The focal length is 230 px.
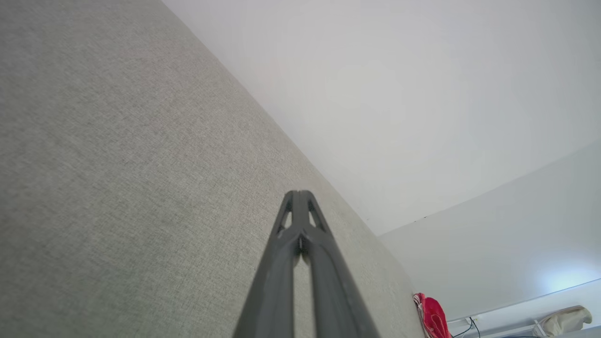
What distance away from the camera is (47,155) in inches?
4.94

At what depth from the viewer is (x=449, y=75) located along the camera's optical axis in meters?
0.46

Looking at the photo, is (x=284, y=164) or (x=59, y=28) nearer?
(x=59, y=28)

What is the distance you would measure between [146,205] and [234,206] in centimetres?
7.3

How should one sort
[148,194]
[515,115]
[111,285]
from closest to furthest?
[111,285], [148,194], [515,115]

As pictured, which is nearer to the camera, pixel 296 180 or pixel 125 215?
pixel 125 215

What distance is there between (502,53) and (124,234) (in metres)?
0.63

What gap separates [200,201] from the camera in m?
0.19

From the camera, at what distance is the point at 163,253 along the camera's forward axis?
14.8 centimetres

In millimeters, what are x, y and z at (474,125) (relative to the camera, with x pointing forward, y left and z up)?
(518, -417, 83)

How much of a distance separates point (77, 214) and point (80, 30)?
0.528ft

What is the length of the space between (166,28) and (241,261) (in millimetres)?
288

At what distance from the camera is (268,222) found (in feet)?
0.77

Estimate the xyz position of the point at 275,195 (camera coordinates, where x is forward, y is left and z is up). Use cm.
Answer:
(26.6, 2.5, -4.1)

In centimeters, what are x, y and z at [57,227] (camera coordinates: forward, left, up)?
(11.5, 12.7, -3.6)

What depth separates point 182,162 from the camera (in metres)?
0.19

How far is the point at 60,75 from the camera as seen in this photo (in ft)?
0.50

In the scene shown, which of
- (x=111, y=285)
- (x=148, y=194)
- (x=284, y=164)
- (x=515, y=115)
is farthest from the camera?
(x=515, y=115)

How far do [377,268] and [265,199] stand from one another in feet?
0.89

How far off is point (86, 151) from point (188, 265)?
100 millimetres

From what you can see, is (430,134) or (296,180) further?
(430,134)

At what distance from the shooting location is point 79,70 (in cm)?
16.4

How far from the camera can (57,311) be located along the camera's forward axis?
0.334 ft
